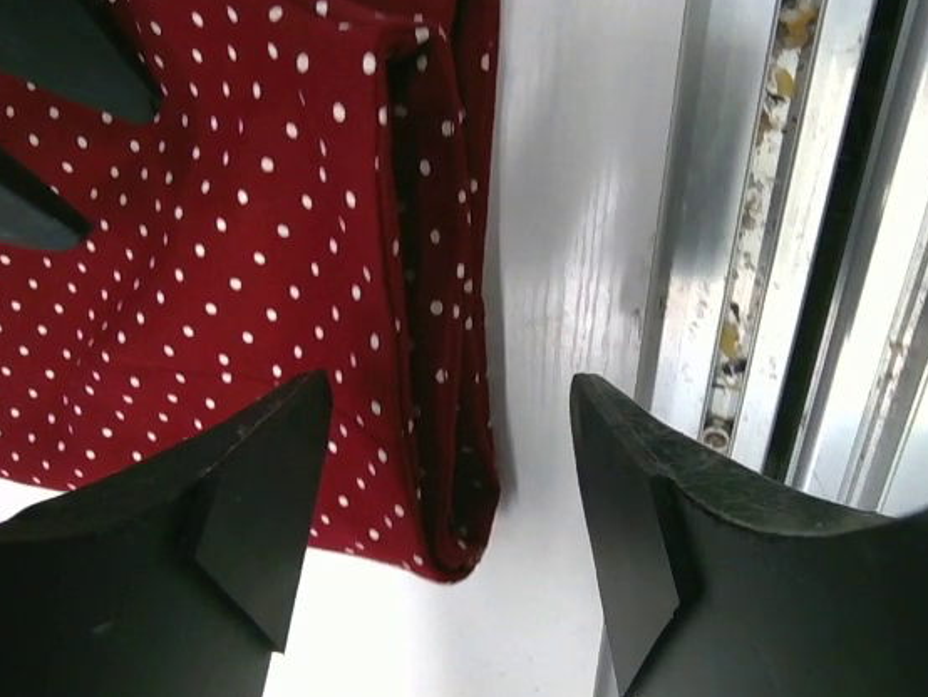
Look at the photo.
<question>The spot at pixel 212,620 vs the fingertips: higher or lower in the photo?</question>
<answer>Lower</answer>
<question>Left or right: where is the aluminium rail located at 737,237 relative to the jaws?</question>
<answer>right</answer>
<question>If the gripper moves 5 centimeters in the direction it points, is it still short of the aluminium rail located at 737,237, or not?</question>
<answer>No</answer>
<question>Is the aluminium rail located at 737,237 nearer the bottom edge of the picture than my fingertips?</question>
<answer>No</answer>
